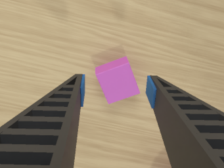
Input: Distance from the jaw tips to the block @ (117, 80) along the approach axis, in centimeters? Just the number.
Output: 3.1
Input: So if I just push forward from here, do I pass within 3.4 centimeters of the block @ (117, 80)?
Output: yep
